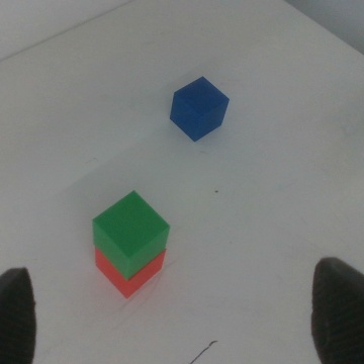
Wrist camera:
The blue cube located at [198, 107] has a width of 0.071m.
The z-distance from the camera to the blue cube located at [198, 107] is 0.571m.
